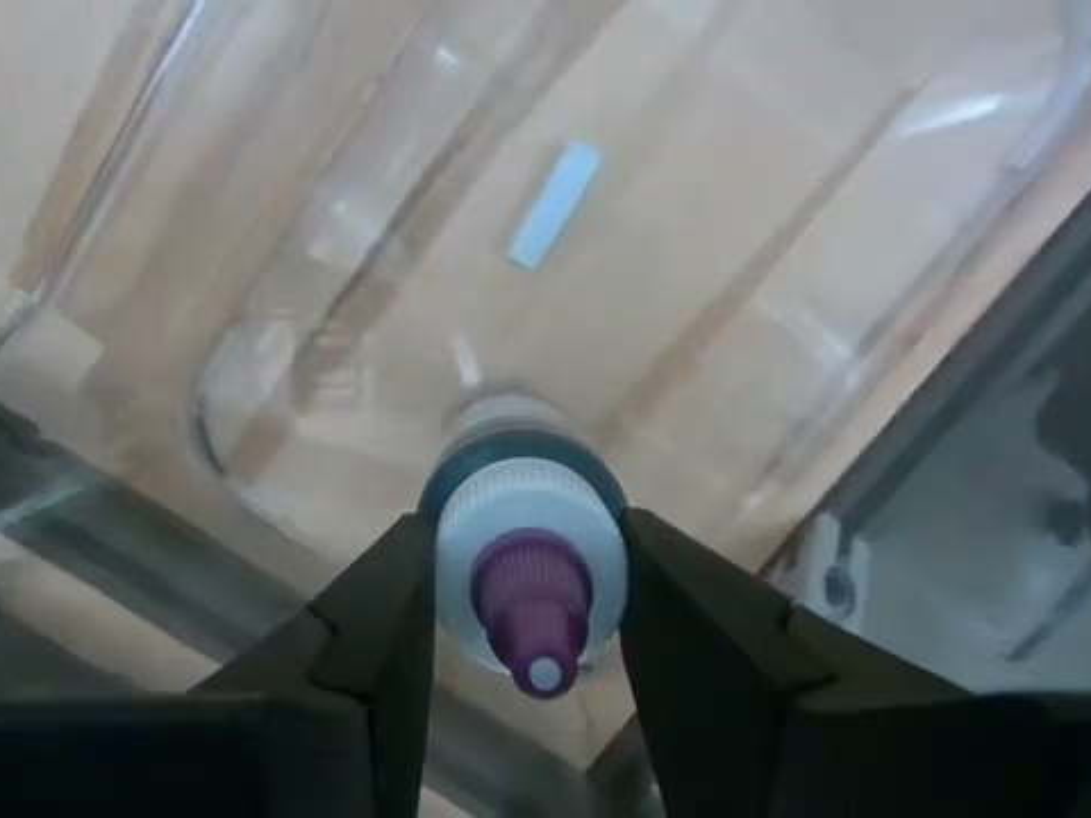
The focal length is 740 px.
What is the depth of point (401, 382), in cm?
19.9
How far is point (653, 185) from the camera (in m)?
0.188
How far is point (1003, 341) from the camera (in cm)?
19.9
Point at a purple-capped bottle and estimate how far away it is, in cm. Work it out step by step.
Location: (519, 553)
Edges: (508, 537), (572, 683)
Apparent size = sqrt((572 - 508)^2 + (683 - 537)^2) = 159 px
Physical size: about 2.0 cm
Depth = focal length * physical size / apparent size = 740 * 2.0 / 159 = 9.3 cm
